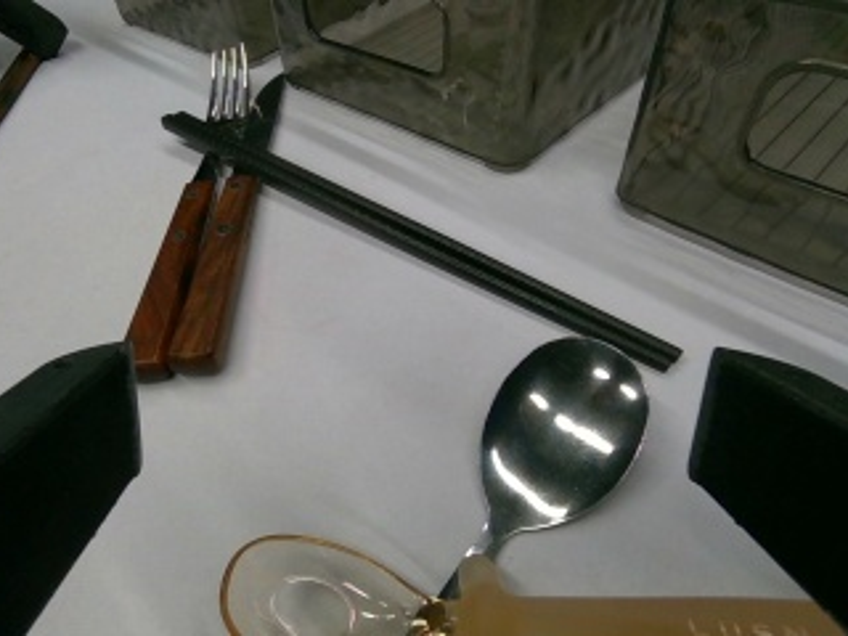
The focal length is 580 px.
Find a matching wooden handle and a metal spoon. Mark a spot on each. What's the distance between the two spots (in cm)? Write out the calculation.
Matching wooden handle: pixel (197, 351), depth ≈ 17.2 cm
Metal spoon: pixel (568, 417), depth ≈ 14.2 cm
Offset across the image ≈ 10.1 cm
Depth offset = 17.2 − 14.2 = 3.0 cm
Straight-line distance = √(offset across the image² + depth offset²) = √(10.1² + 3.0²) = 10.5 cm
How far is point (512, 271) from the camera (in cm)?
18.7
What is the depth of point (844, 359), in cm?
15.7
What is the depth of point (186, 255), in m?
0.207
